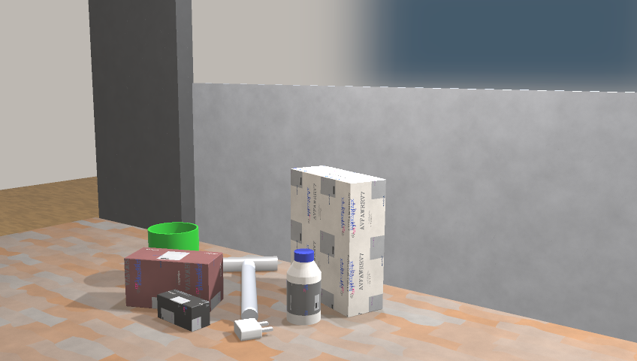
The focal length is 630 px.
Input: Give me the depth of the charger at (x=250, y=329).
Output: Approximately 876 mm.
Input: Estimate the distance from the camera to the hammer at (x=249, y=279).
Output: Close to 1061 mm.
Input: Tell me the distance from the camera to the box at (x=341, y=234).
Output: It's 959 mm away.
